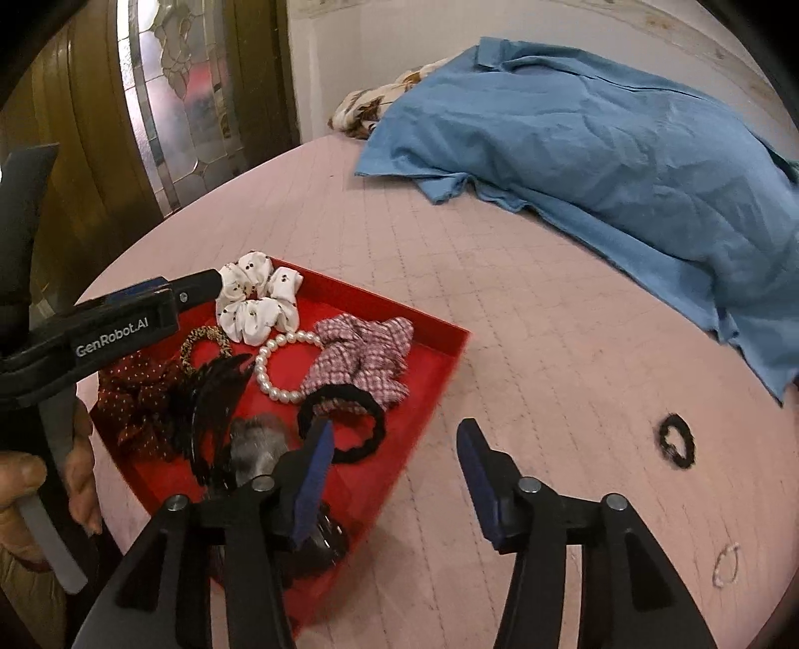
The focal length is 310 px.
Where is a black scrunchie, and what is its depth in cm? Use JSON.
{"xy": [348, 393], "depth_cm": 18.4}
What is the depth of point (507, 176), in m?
0.42
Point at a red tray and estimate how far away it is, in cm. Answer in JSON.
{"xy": [356, 489], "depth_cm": 18.2}
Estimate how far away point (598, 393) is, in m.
0.23
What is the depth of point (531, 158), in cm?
37.2
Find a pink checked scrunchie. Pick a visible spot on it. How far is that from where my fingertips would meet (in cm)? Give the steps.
Where the fingertips would meet: pixel (396, 429), depth ≈ 12.9 cm
Pink checked scrunchie: pixel (364, 354), depth ≈ 21.2 cm
Ahead = object depth − fingertip depth = 21.2 − 12.9 = 8.3 cm
Right of the fingertips ≈ -2.1 cm
Down from the fingertips ≈ -3.0 cm
Distance = √(ahead² + right² + down²) = √(8.3² + (-2.1)² + (-3.0)²) = 9.1 cm
